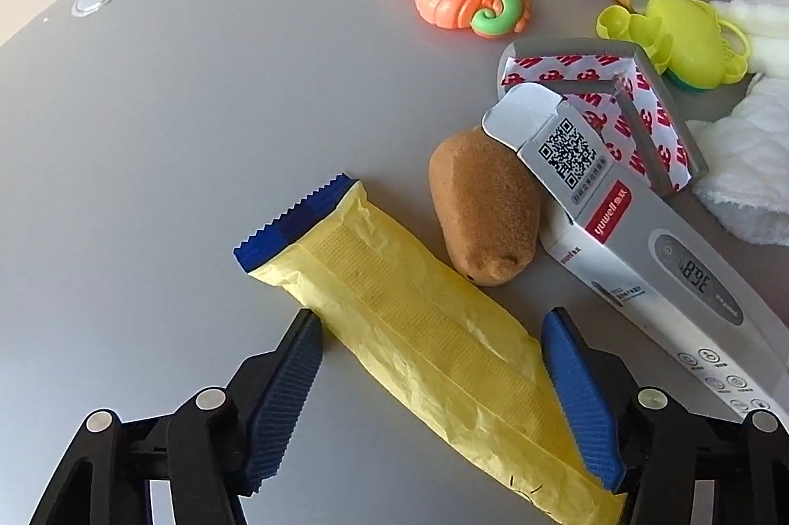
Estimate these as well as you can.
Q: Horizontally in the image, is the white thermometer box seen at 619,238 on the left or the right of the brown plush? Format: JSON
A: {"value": "right"}
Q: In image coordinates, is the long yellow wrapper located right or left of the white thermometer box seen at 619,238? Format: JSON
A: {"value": "left"}
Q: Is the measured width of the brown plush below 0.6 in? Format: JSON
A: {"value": false}
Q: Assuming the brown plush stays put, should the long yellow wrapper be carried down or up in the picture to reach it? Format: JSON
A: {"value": "up"}
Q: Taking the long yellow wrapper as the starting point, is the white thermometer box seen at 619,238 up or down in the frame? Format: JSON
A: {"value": "up"}
